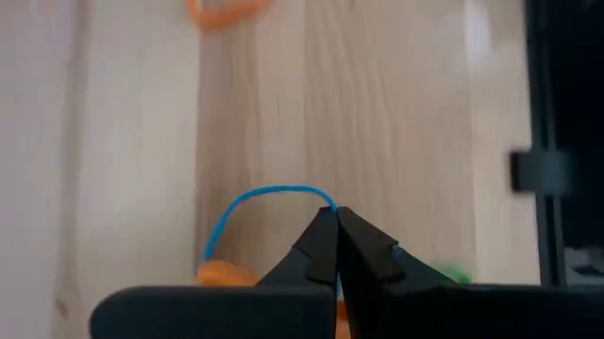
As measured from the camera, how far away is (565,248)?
0.173 meters

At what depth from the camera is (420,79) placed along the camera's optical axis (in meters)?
0.158

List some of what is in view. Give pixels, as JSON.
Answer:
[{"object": "blue rubber band", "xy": [269, 197]}]

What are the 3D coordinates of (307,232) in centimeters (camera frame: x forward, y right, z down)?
(8.3, 0.1, 1.6)

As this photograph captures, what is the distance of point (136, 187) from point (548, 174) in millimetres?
204

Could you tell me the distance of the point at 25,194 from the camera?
10.8 centimetres

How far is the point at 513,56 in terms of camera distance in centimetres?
17.8

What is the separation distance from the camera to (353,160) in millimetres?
144

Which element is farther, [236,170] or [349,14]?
[349,14]

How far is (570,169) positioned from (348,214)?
0.154 meters

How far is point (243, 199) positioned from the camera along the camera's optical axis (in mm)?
127

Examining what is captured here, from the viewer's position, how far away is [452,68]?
0.540 feet

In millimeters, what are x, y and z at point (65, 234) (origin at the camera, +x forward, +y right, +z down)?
(110, -87, 23)

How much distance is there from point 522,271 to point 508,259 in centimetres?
1.2

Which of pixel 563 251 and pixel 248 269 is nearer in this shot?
pixel 248 269

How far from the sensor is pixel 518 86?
6.96 inches

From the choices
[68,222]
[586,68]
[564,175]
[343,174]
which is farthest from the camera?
[586,68]

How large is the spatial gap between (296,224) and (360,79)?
0.076 m
